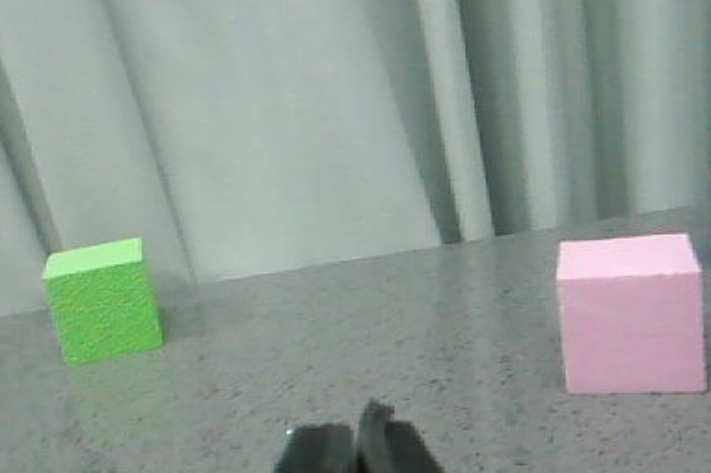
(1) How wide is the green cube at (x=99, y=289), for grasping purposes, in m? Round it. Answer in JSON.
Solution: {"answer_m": 0.06}
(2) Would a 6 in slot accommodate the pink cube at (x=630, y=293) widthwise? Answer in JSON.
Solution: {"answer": true}
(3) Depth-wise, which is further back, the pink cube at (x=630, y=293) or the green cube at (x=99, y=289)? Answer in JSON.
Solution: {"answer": "green cube"}
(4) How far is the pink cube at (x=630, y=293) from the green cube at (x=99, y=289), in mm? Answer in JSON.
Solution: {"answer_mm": 319}
